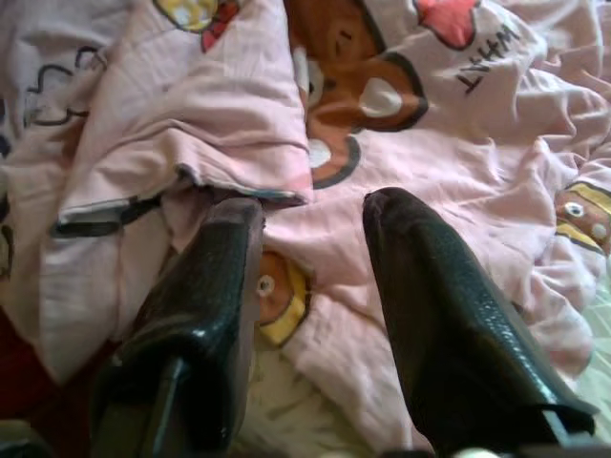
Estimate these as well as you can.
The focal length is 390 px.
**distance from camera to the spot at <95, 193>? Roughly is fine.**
27 centimetres

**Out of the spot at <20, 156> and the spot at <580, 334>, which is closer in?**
the spot at <580, 334>

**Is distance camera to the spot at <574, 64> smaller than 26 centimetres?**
no

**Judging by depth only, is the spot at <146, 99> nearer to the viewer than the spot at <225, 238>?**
no

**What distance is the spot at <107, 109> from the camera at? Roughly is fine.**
29 centimetres

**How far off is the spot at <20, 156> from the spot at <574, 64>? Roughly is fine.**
51 centimetres

